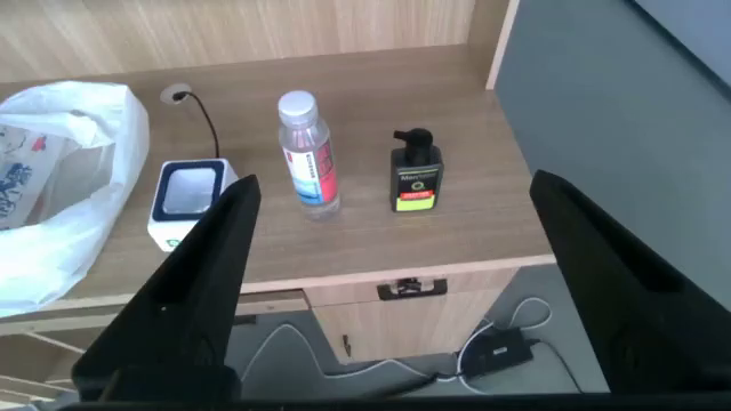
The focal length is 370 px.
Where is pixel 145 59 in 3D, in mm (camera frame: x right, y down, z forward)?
(-417, -274, 713)

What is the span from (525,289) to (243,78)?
3.595ft

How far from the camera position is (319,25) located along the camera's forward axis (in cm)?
69.5

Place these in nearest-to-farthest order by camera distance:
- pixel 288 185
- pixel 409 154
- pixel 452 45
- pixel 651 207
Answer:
pixel 409 154, pixel 288 185, pixel 452 45, pixel 651 207

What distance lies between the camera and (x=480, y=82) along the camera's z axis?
0.70 metres

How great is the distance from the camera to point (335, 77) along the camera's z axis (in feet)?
2.34

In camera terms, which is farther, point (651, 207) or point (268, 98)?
point (651, 207)

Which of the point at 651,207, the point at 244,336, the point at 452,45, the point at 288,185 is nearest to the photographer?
the point at 288,185

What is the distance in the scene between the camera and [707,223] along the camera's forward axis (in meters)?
1.37

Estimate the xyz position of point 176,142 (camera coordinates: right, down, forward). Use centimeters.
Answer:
(-31.6, -10.3, 63.2)

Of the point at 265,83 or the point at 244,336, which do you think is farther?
the point at 244,336

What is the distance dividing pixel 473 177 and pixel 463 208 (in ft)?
0.20

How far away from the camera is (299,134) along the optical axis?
399mm

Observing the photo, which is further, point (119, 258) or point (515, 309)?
point (515, 309)

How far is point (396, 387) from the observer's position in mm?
1074

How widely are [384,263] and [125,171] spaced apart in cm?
37.4

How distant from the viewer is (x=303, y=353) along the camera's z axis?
1.06m

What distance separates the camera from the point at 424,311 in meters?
0.69

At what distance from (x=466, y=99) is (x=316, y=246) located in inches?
15.13

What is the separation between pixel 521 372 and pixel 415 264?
878 millimetres

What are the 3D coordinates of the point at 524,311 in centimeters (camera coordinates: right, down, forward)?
(53.4, 35.8, 122.9)

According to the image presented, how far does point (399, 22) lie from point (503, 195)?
390mm

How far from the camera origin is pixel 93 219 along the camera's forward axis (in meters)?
0.47
